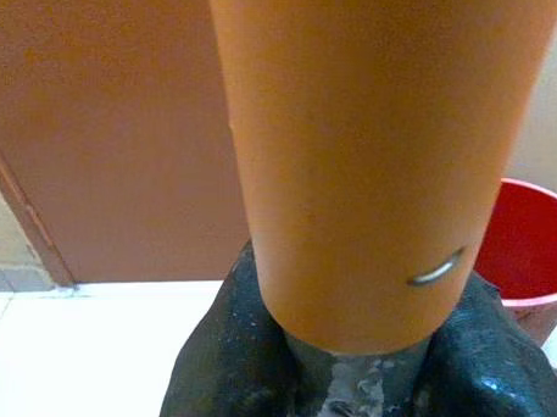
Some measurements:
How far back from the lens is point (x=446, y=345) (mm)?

Approximately 63 mm

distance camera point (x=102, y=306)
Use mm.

Approximately 1052 mm

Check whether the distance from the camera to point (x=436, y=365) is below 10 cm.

Yes

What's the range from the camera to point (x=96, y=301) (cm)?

Approximately 106.5 cm

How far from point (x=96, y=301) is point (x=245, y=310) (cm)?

Approximately 108.4 cm

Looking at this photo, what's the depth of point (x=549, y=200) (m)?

Approximately 0.779 m

